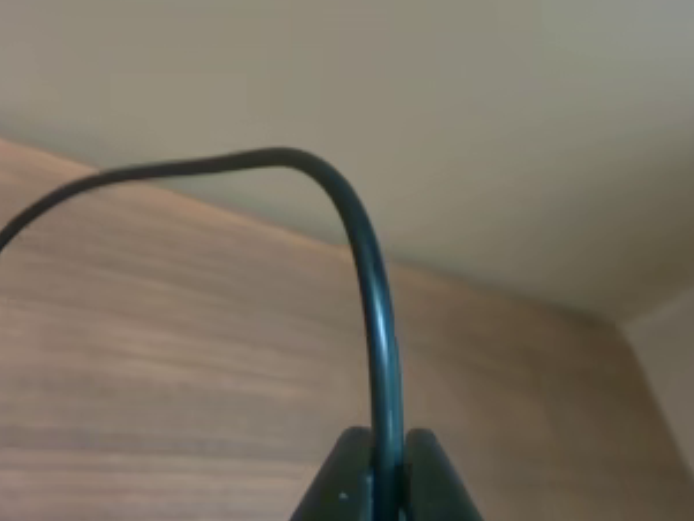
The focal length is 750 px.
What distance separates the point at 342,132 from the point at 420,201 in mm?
143

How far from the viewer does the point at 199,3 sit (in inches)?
19.97

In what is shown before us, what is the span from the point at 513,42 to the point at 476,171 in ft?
0.535

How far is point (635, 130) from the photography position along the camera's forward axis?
2.407 ft

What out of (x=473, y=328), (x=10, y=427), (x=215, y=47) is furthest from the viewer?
(x=473, y=328)

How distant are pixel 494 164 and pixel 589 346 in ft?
1.284

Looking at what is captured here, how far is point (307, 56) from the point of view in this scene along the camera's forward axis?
56.6cm

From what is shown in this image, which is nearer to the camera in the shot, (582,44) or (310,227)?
(582,44)

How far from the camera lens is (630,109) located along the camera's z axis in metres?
0.705

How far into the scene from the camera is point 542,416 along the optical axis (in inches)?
32.63

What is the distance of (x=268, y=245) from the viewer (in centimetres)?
68.1

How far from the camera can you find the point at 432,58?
595 millimetres

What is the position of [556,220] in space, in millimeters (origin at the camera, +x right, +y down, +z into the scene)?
(240, -46, 840)

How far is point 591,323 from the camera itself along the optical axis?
1.047 meters

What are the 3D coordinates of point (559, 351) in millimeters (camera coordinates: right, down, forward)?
(269, 114, 938)

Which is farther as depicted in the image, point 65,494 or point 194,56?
point 194,56

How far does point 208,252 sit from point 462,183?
0.875ft

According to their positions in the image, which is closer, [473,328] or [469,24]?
[469,24]

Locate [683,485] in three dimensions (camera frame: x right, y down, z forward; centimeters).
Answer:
(43.6, 29.0, 96.0)

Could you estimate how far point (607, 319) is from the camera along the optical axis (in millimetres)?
1084

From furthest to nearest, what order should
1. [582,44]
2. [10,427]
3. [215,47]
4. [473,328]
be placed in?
[473,328], [582,44], [215,47], [10,427]

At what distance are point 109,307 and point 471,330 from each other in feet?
1.394

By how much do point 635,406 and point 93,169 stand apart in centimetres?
76.0
